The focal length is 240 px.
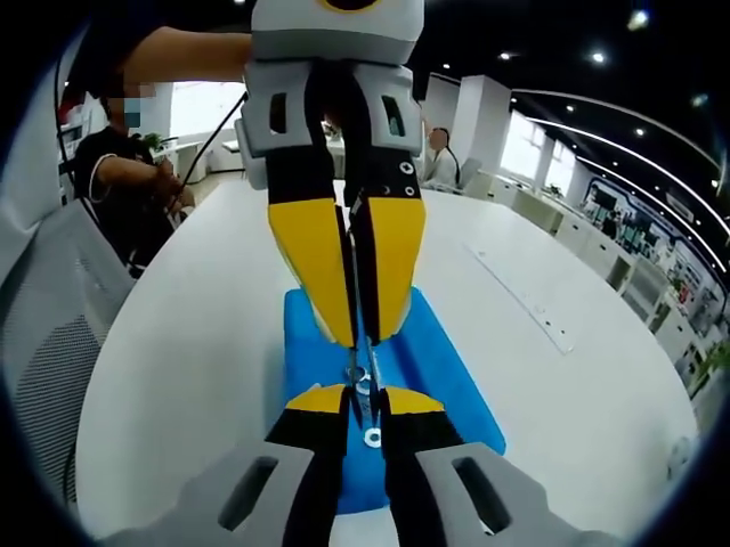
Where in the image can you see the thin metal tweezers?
(372,362)

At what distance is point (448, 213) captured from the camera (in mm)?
632

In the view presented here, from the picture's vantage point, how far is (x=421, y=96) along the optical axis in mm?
1397

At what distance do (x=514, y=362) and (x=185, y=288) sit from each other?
404 millimetres

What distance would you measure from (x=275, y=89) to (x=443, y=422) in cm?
14.5

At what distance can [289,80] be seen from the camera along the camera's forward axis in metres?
0.074

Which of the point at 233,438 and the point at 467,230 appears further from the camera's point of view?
the point at 467,230

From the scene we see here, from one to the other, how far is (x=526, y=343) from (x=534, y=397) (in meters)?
0.083

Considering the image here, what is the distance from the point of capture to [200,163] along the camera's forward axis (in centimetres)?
302.2

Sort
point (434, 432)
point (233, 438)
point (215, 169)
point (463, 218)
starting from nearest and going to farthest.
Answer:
point (434, 432)
point (233, 438)
point (463, 218)
point (215, 169)

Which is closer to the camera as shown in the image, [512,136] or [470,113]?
[470,113]

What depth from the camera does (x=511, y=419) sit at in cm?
16.7

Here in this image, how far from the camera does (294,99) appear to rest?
74 mm

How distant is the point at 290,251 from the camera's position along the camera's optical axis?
0.067m

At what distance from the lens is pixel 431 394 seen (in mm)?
179

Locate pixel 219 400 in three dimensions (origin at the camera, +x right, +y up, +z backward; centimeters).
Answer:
(-11.7, -9.7, -14.8)

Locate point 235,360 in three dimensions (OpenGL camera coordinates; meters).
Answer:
(-0.116, -0.073, -0.183)

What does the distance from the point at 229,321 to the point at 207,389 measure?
0.080 m
